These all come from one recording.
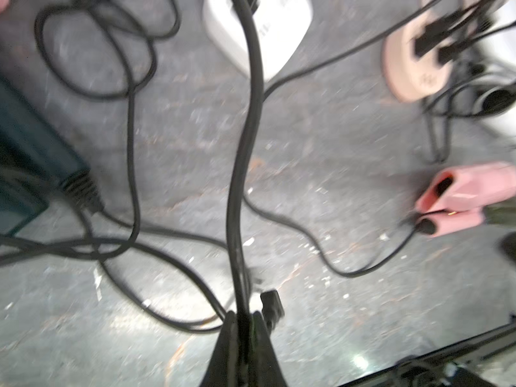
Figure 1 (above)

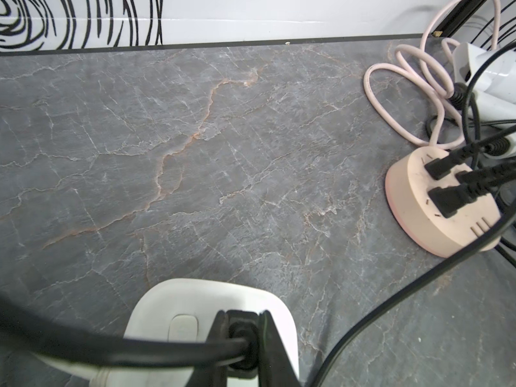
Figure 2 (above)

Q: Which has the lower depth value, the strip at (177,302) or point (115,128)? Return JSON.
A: {"result": "strip at (177,302)"}
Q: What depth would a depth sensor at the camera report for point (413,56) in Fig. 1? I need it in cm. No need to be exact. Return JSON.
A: {"result_cm": 32}
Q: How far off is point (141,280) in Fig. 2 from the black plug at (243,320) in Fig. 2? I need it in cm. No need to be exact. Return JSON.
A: {"result_cm": 9}
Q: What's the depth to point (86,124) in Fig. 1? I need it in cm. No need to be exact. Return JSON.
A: {"result_cm": 18}
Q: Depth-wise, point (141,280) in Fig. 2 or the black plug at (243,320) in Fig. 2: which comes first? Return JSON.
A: {"result": "black plug at (243,320) in Fig. 2"}
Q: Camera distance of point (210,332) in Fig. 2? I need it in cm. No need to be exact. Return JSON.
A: {"result_cm": 8}
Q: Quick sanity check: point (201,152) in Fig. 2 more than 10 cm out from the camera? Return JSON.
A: {"result": true}
